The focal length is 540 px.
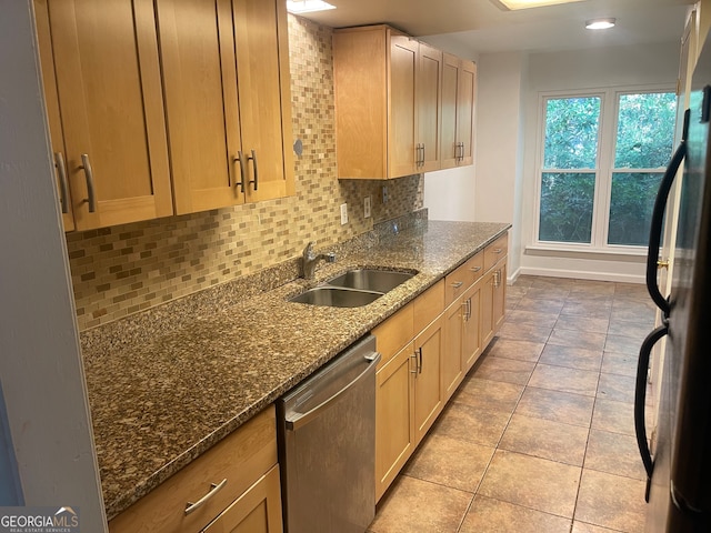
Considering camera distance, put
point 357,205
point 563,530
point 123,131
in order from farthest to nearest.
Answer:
point 357,205
point 563,530
point 123,131

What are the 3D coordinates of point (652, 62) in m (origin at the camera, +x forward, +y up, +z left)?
(5.19, 1.95, -2.85)

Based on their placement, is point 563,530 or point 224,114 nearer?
point 224,114

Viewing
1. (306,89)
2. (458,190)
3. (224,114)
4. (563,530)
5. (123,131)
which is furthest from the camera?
(458,190)

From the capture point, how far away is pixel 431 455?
2.71 metres

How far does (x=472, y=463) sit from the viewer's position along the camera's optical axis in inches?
104

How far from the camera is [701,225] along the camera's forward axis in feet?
2.23

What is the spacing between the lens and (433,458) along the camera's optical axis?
2.69 metres

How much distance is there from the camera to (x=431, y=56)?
3.22 m

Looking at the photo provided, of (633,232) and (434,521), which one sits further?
(633,232)

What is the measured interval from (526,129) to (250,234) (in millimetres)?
4423

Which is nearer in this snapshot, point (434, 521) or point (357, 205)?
point (434, 521)

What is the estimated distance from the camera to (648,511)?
4.44 feet

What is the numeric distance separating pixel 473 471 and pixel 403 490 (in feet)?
1.22

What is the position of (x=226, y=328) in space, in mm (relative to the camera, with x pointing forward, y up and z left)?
(1926, -219, 460)

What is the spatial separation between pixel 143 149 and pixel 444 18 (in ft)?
6.45

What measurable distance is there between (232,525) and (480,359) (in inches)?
112

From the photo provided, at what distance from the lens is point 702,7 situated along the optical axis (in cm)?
236

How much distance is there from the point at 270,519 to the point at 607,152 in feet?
17.7

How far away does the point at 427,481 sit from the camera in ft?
8.22

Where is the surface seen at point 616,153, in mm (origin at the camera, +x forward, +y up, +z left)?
(5625, 1171, -2706)

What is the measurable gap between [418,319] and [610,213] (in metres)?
4.24

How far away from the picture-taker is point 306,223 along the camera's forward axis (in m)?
2.75
